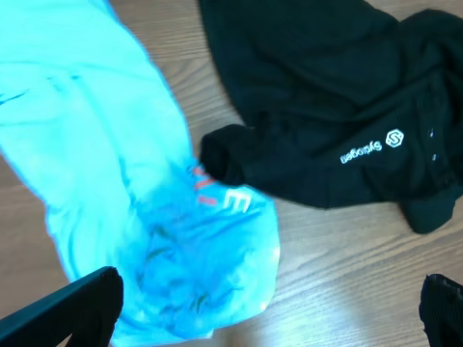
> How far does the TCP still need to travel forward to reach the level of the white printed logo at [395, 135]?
Approximately 33.5 centimetres
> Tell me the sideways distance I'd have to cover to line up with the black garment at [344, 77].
9.1 centimetres to the right
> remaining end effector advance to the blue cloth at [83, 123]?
Approximately 30.0 centimetres
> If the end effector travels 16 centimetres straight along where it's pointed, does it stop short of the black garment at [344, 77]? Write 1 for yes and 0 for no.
1
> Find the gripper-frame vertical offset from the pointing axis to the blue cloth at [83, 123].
4.0 centimetres down
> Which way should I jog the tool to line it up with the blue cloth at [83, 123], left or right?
Left
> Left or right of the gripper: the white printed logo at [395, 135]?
Right
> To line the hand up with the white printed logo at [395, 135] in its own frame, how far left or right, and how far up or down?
16.6 centimetres to the right, then 6.7 centimetres down
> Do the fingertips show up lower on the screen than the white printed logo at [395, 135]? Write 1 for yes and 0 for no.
1
